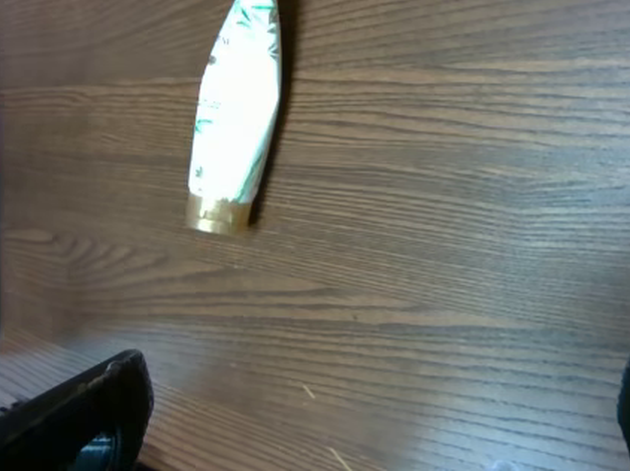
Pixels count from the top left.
Which direction, left or right, aligns the end effector with the tube?
1. left
2. right
1
Could you estimate how far the tube is from the camera?
1. 9 cm
2. 18 cm
3. 36 cm
3
